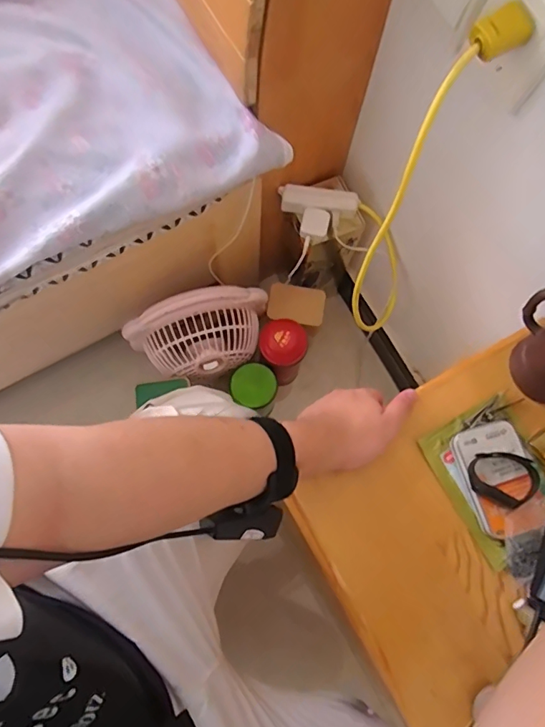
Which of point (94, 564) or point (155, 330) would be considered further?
point (155, 330)

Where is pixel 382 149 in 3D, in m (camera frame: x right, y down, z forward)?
(0.175, -0.340, 0.768)

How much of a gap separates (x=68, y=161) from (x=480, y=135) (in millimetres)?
602

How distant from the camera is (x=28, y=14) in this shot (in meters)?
0.64

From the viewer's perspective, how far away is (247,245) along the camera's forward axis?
86.3 cm

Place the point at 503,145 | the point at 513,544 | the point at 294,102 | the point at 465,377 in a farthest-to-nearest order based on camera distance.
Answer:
1. the point at 503,145
2. the point at 294,102
3. the point at 465,377
4. the point at 513,544

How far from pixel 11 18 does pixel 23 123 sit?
0.558 feet

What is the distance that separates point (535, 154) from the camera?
29.23 inches

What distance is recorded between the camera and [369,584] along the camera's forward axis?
0.48m

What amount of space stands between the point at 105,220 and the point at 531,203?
67.0 centimetres

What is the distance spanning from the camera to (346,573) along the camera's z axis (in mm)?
487

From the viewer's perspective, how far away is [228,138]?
59.4 centimetres

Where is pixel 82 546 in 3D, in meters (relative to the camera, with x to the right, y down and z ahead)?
(-0.118, 0.114, 0.299)

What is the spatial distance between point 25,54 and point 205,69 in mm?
227

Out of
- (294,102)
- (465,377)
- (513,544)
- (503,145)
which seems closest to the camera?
(513,544)

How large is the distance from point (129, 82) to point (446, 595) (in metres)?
0.69

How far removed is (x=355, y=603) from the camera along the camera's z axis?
47.5 centimetres

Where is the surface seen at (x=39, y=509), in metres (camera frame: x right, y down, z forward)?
(-0.129, 0.081, 0.268)

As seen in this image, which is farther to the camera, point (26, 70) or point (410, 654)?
point (26, 70)

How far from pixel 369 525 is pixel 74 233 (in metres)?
0.46

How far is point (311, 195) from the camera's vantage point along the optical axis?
29.55 inches

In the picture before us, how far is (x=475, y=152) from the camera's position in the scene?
2.525 feet

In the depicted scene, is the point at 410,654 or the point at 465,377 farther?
the point at 465,377
